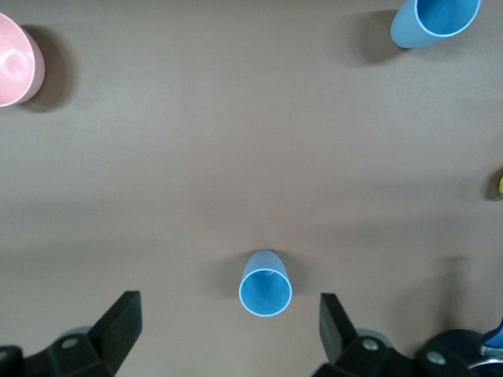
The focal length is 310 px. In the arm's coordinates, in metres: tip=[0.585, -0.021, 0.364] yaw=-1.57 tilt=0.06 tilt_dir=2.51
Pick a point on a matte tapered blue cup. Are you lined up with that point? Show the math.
Matte tapered blue cup: at (411, 27)
Spot straight below the gripper: (253, 189)
Gap right in the image ≈ 0.212 m
Gap up in the image ≈ 0.229 m
Image right, in the arm's axes = (cos(yaw), sin(yaw)) = (cos(-1.57), sin(-1.57)) = (0.001, -1.000)
Image up, in the arm's axes = (-sin(yaw), cos(yaw)) = (1.000, 0.001)
Move = gap right * image right + gap up * image up = 0.212 * (0.001, -1.000) + 0.229 * (1.000, 0.001) = (0.229, -0.212) m
Target = tip + move = (0.585, -0.021) + (0.229, -0.212) = (0.814, -0.233) m
Length of the move = sqrt(0.229^2 + (-0.212)^2) = 0.312 m
Lined up (within 0.02 m)? 0.312 >= 0.02, so no
